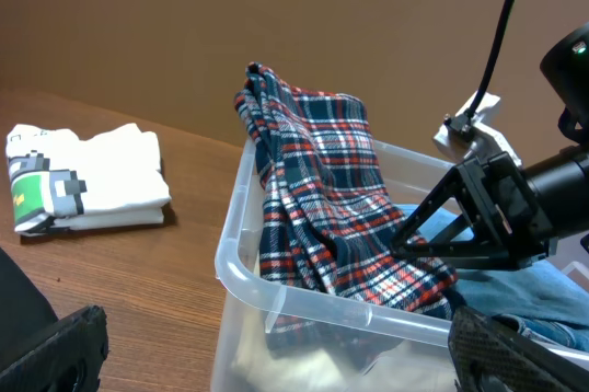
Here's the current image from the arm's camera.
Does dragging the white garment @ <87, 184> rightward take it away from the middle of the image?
No
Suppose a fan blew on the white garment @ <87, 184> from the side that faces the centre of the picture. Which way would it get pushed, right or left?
Left
